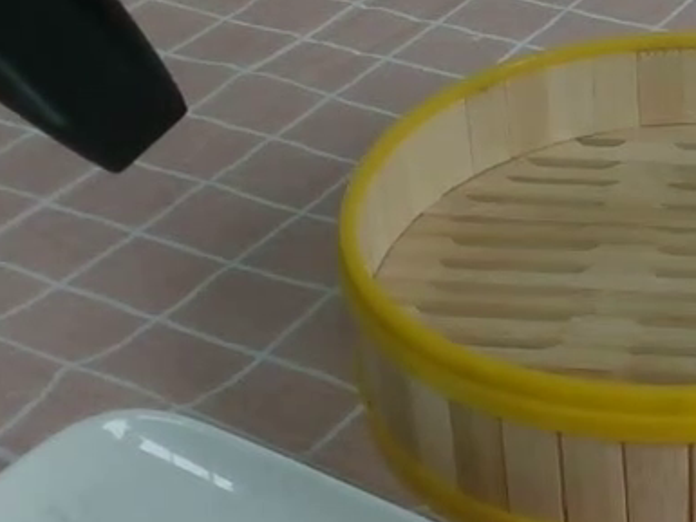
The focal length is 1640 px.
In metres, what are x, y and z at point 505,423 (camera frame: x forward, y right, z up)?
(0.466, 0.044, -0.046)

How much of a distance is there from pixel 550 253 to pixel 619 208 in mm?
35

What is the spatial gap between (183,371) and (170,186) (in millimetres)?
126

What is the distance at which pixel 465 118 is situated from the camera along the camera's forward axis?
0.591 metres

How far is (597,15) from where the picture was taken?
2.558ft

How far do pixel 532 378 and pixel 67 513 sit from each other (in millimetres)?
156

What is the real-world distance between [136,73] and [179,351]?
0.235 meters

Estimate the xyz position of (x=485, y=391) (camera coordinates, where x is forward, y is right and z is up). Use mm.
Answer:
(466, 38, -37)

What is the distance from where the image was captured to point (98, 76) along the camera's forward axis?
0.369 meters

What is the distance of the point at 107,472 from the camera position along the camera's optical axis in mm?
537

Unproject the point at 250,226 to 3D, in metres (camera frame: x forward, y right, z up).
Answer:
(0.659, -0.037, 0.013)

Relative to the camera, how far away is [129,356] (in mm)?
600

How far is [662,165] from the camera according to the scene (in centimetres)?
60.7

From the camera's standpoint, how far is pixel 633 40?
2.020 feet

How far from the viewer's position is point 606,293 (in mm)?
545

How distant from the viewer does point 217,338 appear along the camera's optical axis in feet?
1.967

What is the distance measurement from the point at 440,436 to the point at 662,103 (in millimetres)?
196
